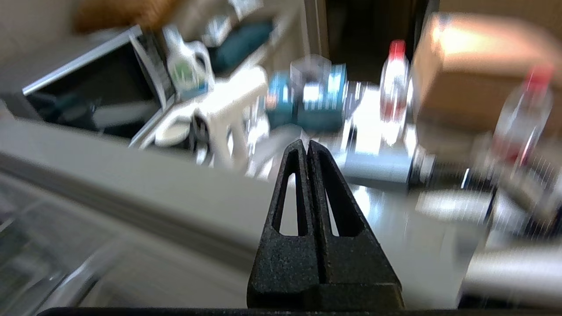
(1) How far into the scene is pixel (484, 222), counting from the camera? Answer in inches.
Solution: 17.9
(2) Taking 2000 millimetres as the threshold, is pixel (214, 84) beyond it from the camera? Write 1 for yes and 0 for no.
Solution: 0
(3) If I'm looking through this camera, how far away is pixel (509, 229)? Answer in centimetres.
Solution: 43.3
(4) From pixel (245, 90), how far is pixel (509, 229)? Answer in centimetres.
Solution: 58.1
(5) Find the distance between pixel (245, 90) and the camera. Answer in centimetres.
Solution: 68.7
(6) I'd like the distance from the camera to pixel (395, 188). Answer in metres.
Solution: 0.517
